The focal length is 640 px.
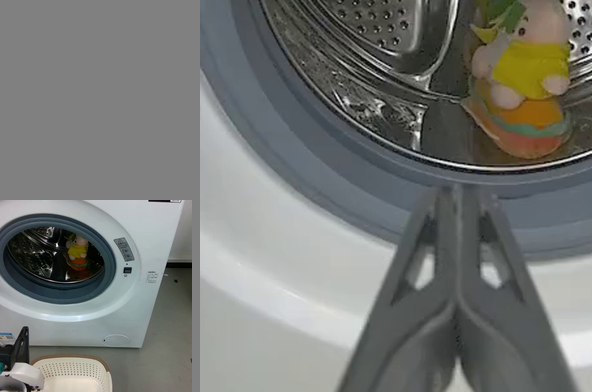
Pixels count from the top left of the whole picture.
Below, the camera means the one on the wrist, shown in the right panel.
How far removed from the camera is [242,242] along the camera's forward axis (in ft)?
1.38

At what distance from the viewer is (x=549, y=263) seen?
405 mm

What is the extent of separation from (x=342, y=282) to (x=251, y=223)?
0.237 feet

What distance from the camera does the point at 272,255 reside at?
426 mm

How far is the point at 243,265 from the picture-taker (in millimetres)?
427

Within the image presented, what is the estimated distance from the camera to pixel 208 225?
0.41 meters

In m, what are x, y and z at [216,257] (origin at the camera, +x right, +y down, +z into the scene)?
(-0.114, 0.039, 0.419)

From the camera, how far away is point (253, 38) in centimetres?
35.8

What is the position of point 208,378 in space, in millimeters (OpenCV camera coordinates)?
(-133, 130, 473)

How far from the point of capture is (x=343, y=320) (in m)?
0.45

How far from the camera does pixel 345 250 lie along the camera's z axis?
0.42 m

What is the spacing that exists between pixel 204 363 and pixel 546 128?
374 millimetres
